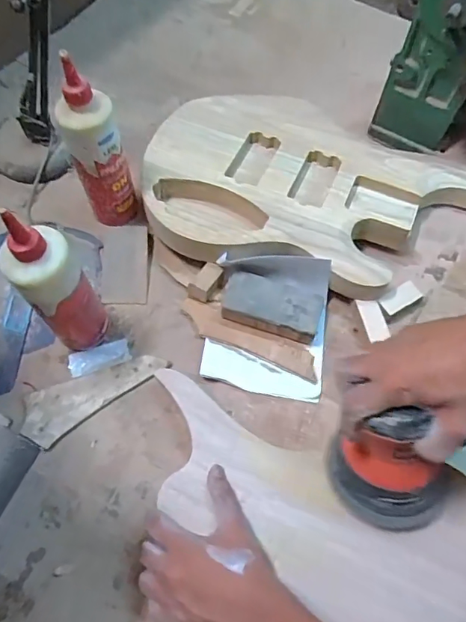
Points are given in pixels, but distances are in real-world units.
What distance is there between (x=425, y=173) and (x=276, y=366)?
1.164ft

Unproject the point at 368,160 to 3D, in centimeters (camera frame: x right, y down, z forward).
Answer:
(19.3, -21.4, 67.3)

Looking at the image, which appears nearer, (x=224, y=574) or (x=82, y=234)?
(x=224, y=574)

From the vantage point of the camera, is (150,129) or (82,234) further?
(150,129)

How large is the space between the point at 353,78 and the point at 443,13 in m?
0.26

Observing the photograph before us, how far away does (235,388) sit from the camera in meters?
0.57

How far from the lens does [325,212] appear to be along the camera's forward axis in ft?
2.05

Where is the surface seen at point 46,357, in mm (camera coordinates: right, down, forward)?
(-232, 58, 588)

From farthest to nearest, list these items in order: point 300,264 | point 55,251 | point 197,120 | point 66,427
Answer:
1. point 197,120
2. point 300,264
3. point 66,427
4. point 55,251

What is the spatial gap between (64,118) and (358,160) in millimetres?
395

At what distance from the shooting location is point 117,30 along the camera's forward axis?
863mm

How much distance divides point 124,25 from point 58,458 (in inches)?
30.33

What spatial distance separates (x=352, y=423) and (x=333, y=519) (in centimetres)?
14.5

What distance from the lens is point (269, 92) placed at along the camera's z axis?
77.0cm

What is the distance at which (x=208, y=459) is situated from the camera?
0.49m

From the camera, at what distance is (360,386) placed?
381 mm

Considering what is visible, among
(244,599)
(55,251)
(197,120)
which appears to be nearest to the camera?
(244,599)

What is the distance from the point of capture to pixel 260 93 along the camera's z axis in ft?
2.54

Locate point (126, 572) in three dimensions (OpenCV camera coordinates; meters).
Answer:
(-0.109, 0.268, 0.485)

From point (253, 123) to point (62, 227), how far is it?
0.32 m

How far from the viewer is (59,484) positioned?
0.52 meters

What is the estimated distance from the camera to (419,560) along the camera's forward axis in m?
0.45

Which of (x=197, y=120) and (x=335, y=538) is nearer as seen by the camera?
(x=335, y=538)
